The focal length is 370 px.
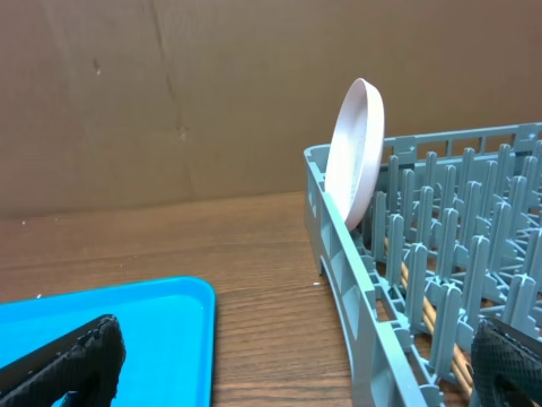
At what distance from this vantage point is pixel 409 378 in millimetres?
170

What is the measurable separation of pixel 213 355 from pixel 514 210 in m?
0.388

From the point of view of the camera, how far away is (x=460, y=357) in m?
0.266

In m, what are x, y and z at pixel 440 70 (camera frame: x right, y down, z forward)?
(0.267, -0.208, 0.553)

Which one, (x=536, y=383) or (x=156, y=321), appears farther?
(x=156, y=321)

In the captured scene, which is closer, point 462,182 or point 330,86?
point 462,182

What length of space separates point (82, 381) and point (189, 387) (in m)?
0.246

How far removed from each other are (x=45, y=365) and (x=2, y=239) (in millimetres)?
652

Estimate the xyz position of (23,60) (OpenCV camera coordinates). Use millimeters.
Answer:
(-362, -209, 557)

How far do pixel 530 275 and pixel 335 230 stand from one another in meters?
0.173

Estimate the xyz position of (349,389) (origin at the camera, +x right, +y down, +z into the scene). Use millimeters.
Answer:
(62, 145, 282)

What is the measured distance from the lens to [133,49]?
21.52 inches

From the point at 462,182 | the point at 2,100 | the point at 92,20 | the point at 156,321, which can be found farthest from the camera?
the point at 2,100

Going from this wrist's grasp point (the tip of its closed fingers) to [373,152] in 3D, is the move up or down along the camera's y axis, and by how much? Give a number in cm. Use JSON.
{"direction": "up", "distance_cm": 8.4}

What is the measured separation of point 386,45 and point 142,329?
50.1 centimetres

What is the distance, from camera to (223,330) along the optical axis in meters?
0.358

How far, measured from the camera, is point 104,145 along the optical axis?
0.611 m

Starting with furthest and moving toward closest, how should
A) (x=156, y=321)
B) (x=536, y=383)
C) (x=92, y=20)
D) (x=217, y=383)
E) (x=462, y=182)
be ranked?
(x=92, y=20)
(x=462, y=182)
(x=156, y=321)
(x=217, y=383)
(x=536, y=383)

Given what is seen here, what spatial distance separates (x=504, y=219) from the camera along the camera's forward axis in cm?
34.1

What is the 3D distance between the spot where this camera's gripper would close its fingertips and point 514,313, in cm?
24.0

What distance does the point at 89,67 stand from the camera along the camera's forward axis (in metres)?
0.559

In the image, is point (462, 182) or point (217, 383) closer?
point (217, 383)

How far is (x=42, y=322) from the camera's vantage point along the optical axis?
1.301 feet

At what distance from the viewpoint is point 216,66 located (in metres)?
0.555

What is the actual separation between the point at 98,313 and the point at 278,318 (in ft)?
0.635

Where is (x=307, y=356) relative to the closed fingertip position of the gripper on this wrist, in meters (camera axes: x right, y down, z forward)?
(0.026, 0.098, 0.221)

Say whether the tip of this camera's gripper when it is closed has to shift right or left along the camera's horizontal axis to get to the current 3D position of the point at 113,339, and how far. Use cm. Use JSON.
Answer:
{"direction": "left", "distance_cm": 4.6}
